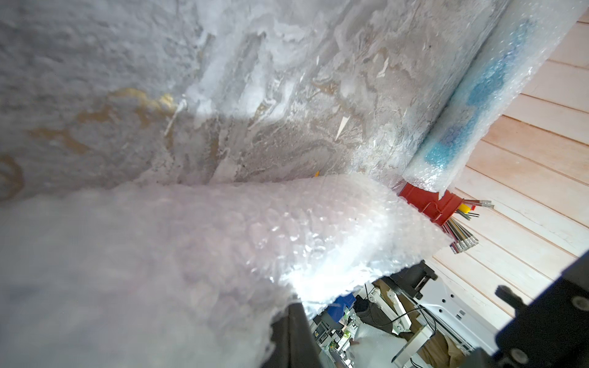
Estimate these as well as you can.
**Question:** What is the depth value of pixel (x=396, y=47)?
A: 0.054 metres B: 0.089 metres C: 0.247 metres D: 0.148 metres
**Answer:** D: 0.148 metres

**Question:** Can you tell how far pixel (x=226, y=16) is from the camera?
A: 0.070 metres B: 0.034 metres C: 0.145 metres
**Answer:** A: 0.070 metres

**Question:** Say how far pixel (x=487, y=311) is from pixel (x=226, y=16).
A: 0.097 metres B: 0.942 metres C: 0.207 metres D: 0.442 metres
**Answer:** B: 0.942 metres

